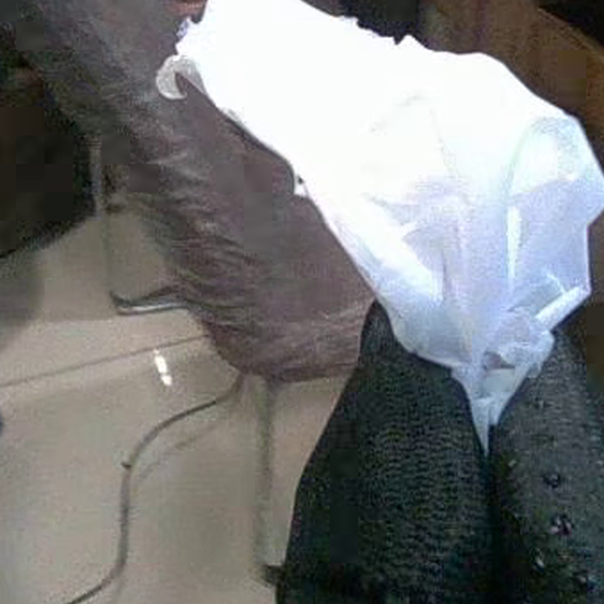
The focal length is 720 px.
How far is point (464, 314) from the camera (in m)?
0.070
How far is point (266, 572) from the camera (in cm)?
85.9
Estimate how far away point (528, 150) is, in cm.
7.5
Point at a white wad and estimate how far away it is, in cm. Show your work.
Pixel: (405, 161)
Edge pixels: (332, 229), (507, 70)
Span in pixels = sqrt((507 - 332)^2 + (229 - 70)^2) = 236 px
Real span ≈ 2.7 cm
Depth = focal length * real span / span in pixels = 720 * 2.7 / 236 = 8.2 cm
